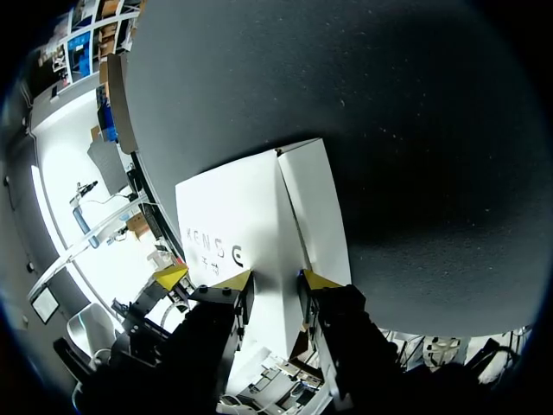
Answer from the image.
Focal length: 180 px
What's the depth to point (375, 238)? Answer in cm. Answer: Roughly 11 cm.
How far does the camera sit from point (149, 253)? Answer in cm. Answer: 257 cm from the camera.
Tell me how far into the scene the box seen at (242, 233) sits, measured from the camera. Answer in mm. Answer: Around 117 mm.
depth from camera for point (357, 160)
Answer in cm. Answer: It's about 10 cm away.
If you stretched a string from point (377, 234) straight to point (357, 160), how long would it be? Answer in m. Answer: Best guess: 0.05 m.
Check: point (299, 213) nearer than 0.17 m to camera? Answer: Yes
